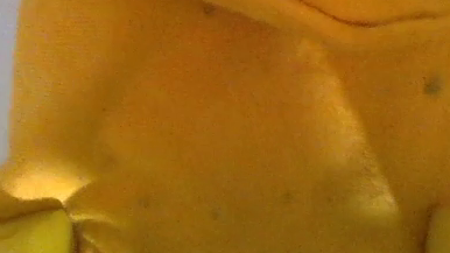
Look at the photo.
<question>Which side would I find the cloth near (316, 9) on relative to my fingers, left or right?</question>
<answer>The cloth? right.</answer>
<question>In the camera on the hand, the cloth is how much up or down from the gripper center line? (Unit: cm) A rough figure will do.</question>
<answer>Looks like 5 centimeters up.</answer>
